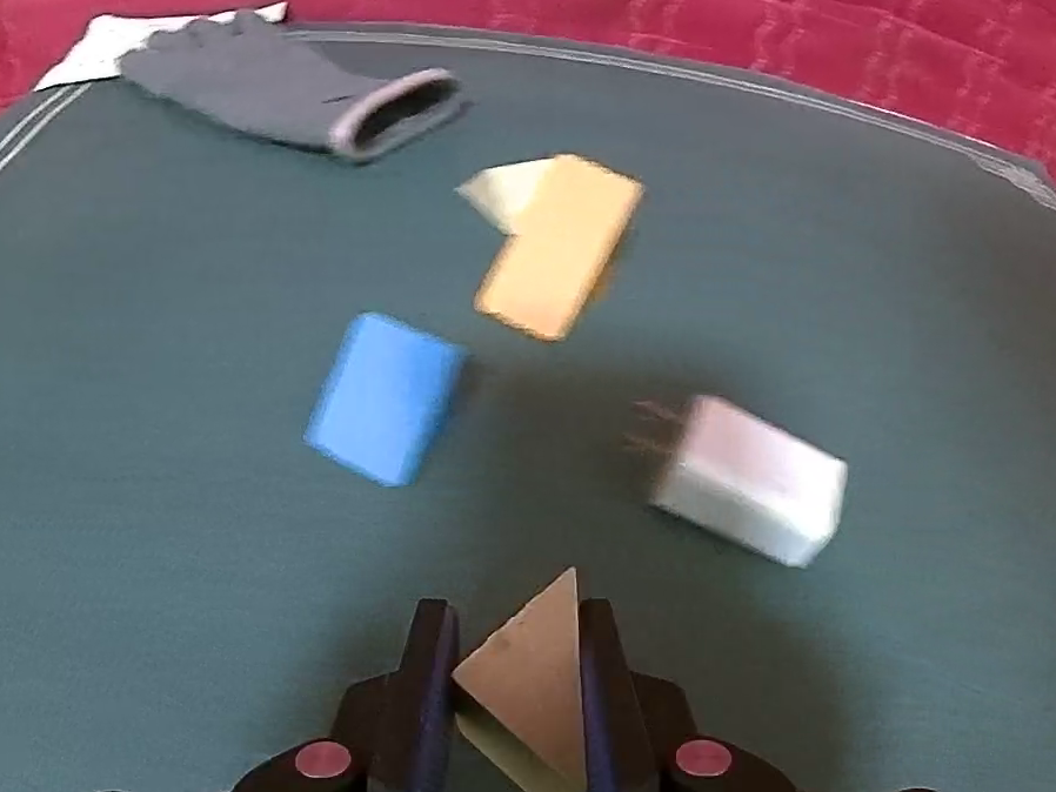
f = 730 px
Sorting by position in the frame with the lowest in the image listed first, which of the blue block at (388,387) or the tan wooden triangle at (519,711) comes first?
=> the tan wooden triangle
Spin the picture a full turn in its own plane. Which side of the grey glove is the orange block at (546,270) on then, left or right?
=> right
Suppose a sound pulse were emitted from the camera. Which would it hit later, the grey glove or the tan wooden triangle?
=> the grey glove
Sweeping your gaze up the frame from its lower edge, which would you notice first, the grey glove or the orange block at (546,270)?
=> the orange block
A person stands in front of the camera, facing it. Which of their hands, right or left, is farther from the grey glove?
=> left
